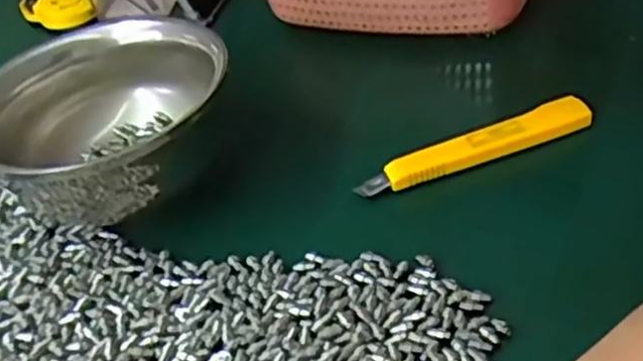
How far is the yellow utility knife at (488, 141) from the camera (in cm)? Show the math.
Edge pixels: (355, 193), (589, 106)
True span across the view ≈ 13.0 cm
Span in the image = √((589 − 355)² + (193 − 106)²) = 250 px
Focal length ≈ 730 px
Depth = focal length × true span ÷ span in the image = 730 × 13.0 ÷ 250 = 38.0 cm
